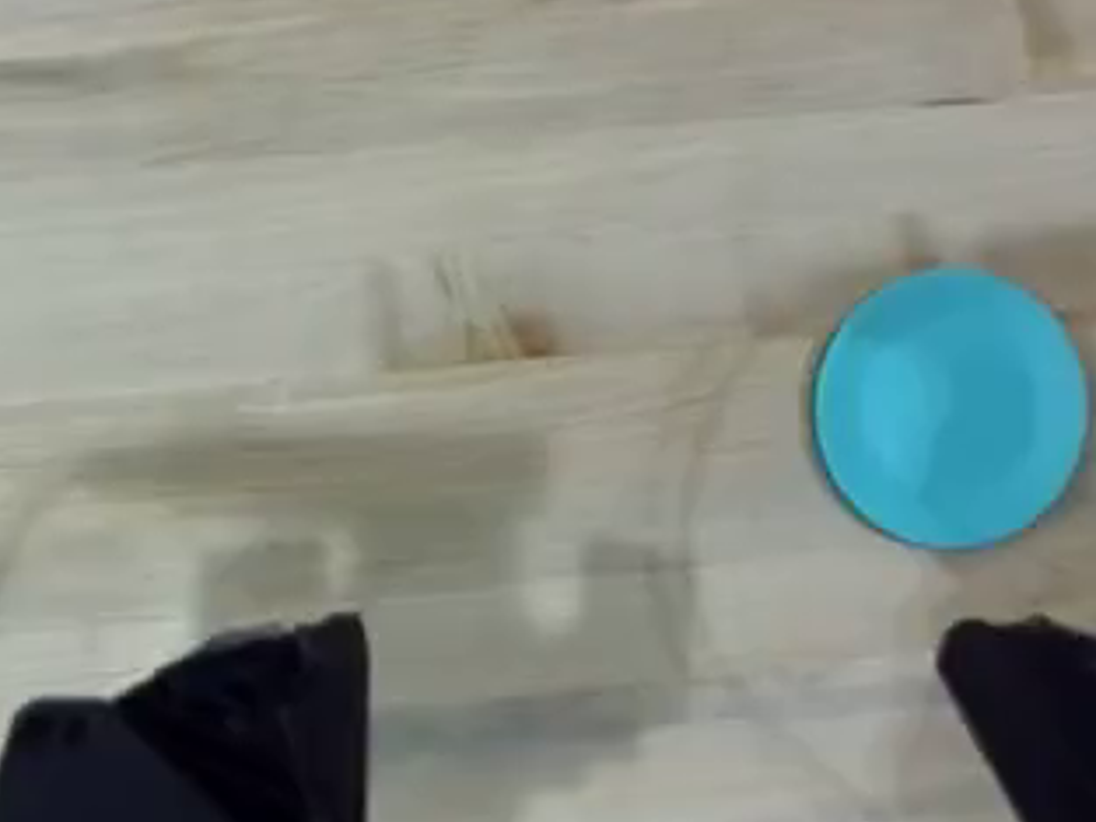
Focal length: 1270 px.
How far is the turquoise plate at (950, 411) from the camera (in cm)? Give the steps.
Actual span ≈ 11.7 cm
Opposite edges: (950, 267), (950, 550)
Span in pixels = 550 - 267 = 283 px
Depth = focal length · actual span / span in pixels = 1270 · 11.7 / 283 = 52.5 cm
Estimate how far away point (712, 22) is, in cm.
52.6
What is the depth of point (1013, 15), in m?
0.533
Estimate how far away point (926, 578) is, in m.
0.534
